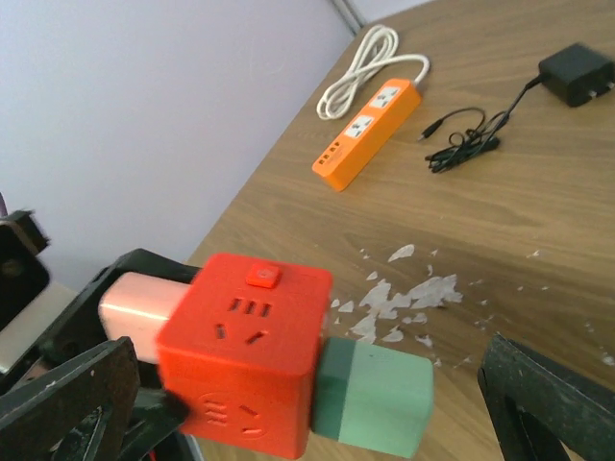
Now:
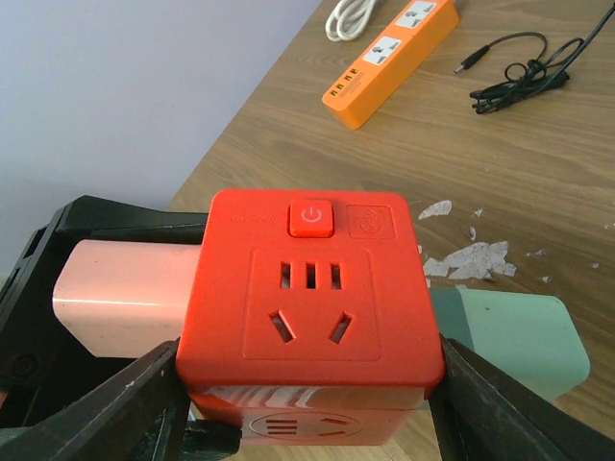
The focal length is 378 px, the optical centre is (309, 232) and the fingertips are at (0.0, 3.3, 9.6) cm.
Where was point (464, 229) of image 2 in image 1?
[423, 267]
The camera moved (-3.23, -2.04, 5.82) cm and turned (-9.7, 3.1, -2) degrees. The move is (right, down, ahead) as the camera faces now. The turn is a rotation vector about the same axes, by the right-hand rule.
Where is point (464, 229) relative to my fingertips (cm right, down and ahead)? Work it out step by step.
In image 1: (423, 267)
Lens distortion: small
With the camera's turn undone = (423, 267) rotated by (9.7, -3.1, 2) degrees = (401, 206)
Disparity in x = 401 − 464 = -63 px
Pixels from centre = 401 − 309 = 92 px
Depth = (focal length × move right − pixels from centre × move ahead) ÷ disparity = (378 × (-3.23) − 92 × 5.82) ÷ (-63) = (-1220.94 − 535.44) ÷ (-63) = -1756.38 ÷ (-63) = 27.9 cm
Right of the camera ≈ 11.6 cm
Down from the camera ≈ -0.2 cm
From the fingertips = (right, down, depth) − fingertips = (11.6, -0.2, 27.9) − (0.0, 3.3, 9.6) = (11.6, -3.5, 18.3) cm
If I closed now, would that point be between the fingertips? no
